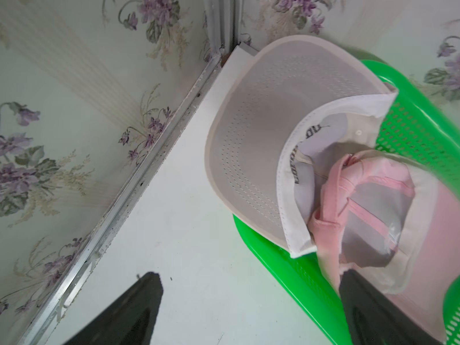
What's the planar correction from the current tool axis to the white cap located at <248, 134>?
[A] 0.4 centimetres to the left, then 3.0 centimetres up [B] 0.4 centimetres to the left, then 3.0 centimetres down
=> [A] 0.4 centimetres to the left, then 3.0 centimetres up
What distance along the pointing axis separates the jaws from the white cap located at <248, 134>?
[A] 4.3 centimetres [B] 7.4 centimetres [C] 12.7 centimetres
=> [C] 12.7 centimetres
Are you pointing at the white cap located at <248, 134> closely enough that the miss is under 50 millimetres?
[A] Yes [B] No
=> [A] Yes
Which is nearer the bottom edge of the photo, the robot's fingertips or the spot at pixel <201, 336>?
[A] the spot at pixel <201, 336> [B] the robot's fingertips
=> [A] the spot at pixel <201, 336>
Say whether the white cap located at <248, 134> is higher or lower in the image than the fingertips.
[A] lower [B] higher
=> [B] higher
